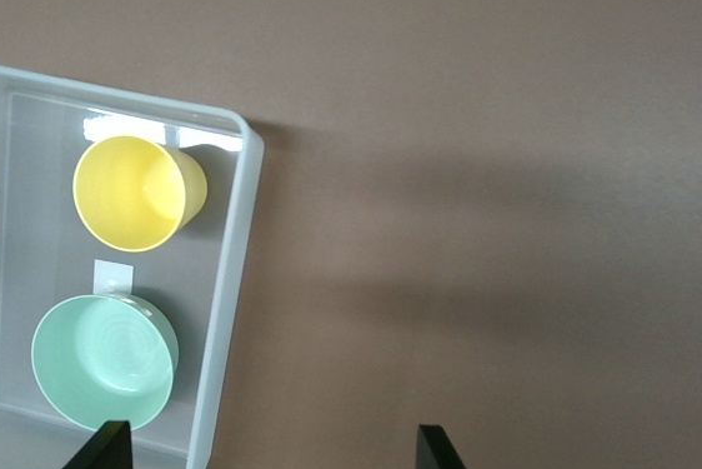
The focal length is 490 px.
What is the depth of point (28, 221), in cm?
42.0
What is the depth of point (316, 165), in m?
0.38
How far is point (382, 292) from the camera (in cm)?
39.7
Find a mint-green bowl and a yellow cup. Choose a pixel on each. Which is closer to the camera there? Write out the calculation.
Mint-green bowl: pixel (104, 353), depth: about 43.5 cm
Yellow cup: pixel (140, 190), depth: about 38.4 cm
Depths: 38.4 < 43.5
Closer to the camera: yellow cup
